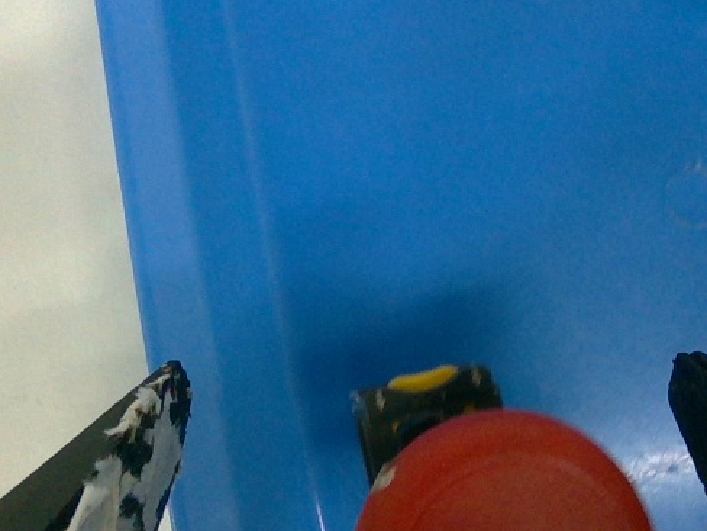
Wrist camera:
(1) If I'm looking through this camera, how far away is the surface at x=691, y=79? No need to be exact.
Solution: 15 cm
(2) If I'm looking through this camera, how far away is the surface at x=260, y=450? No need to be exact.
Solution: 13 cm
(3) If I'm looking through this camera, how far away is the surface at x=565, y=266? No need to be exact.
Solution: 15 cm
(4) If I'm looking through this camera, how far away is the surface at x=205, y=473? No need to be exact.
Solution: 12 cm
